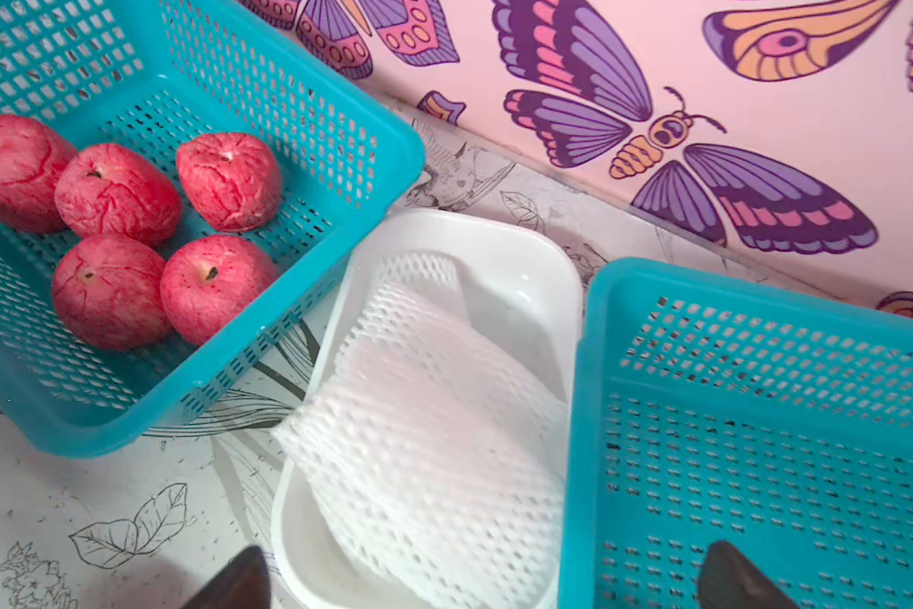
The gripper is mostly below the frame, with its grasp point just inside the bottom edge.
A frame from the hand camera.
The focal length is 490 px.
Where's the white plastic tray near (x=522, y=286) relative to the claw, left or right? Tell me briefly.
Right!
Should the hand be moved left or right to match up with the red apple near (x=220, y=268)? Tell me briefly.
The red apple near (x=220, y=268)? left.
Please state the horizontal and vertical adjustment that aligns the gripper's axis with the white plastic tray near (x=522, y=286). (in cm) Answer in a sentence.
The sideways and vertical offset from the gripper's axis to the white plastic tray near (x=522, y=286) is 2.7 cm to the right and 7.9 cm down.
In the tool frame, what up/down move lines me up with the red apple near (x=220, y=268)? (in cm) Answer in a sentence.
In the gripper's own frame, the vertical correction needed to align with the red apple near (x=220, y=268) is 3.4 cm down.
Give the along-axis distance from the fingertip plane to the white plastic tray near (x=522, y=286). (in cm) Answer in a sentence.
The white plastic tray near (x=522, y=286) is 29.3 cm ahead.
